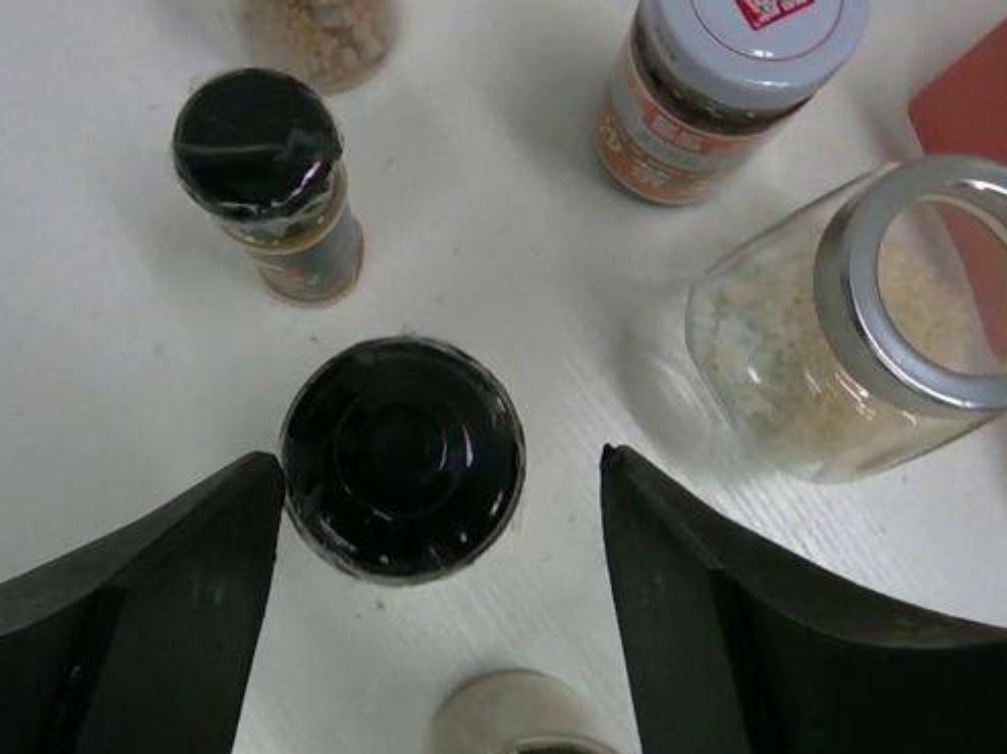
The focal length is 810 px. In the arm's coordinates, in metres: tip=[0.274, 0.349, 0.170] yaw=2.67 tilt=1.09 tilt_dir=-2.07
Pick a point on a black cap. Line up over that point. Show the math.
Black cap: at (404, 437)
Going straight down, the gripper lands at: (439, 475)
Offset right in the picture ≈ -0.007 m
Offset up in the picture ≈ 0.008 m
Picture right, in the arm's axes = (cos(yaw), sin(yaw)) = (cos(2.67), sin(2.67)) = (-0.891, 0.454)
Picture up, in the arm's axes = (-sin(yaw), cos(yaw)) = (-0.454, -0.891)
Move = offset right × picture right + offset up × picture up = -0.007 × (-0.891, 0.454) + 0.008 × (-0.454, -0.891) = (0.003, -0.010) m
New position = tip + move = (0.274, 0.349) + (0.003, -0.010) = (0.277, 0.339) m
Distance to move = √(0.003² + (-0.010)²) = 0.010 m
Lined up before moving (within 0.02 m)? 0.010 < 0.02, so yes
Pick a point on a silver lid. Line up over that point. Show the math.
Silver lid: at (991, 192)
Going straight down, the gripper lands at: (439, 475)
Offset right in the picture ≈ 0.143 m
Offset up in the picture ≈ 0.073 m
Picture right, in the arm's axes = (cos(yaw), sin(yaw)) = (cos(2.67), sin(2.67)) = (-0.891, 0.454)
Picture up, in the arm's axes = (-sin(yaw), cos(yaw)) = (-0.454, -0.891)
Move = offset right × picture right + offset up × picture up = 0.143 × (-0.891, 0.454) + 0.073 × (-0.454, -0.891) = (-0.161, 0.000) m
New position = tip + move = (0.274, 0.349) + (-0.161, 0.000) = (0.113, 0.349) m
Distance to move = √((-0.161)² + 0.000²) = 0.161 m
Lined up before moving (within 0.02 m)? 0.161 ≥ 0.02, so no
